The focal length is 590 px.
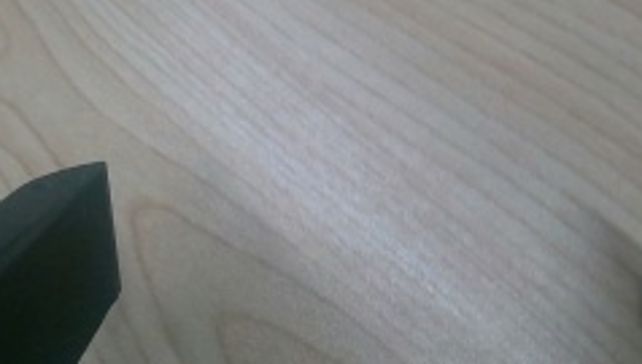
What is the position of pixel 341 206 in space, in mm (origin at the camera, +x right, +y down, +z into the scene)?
(4, 4, 112)

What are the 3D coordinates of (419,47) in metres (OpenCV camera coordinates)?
(0.021, -0.029, 0.125)

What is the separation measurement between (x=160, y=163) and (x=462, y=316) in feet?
0.214

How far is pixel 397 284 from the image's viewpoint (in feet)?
0.345

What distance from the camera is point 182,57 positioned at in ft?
0.424

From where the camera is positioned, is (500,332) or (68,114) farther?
(68,114)

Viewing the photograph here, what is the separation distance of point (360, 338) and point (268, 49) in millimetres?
65

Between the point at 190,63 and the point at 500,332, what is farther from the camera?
the point at 190,63

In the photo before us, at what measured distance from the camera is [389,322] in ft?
0.337

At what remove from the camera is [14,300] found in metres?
0.069

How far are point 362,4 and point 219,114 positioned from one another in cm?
4.2

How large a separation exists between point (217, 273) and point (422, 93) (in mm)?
55

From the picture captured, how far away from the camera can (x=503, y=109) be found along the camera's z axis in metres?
0.117

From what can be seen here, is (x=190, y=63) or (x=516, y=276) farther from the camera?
(x=190, y=63)

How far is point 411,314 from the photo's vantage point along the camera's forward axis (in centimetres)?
10.3

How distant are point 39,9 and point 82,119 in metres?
0.036

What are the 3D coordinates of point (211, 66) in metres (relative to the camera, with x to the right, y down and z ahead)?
(-0.024, -0.026, 0.128)

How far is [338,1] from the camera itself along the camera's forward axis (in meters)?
0.133

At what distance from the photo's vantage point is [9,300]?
0.068 metres

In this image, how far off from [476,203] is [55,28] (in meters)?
0.103

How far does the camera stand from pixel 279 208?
0.113m
